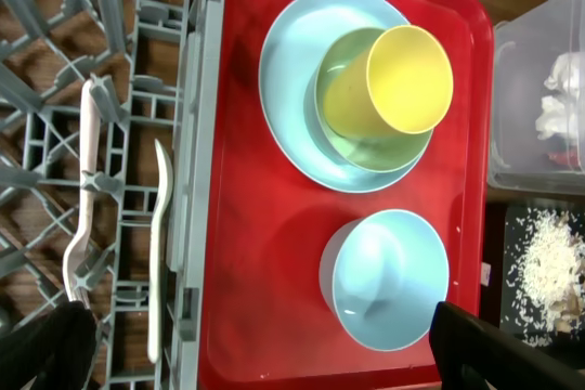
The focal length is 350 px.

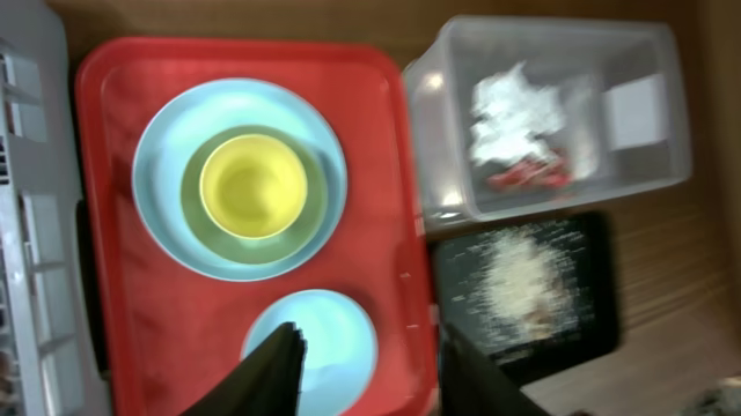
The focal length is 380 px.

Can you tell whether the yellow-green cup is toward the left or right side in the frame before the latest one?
right
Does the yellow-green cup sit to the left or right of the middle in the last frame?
left
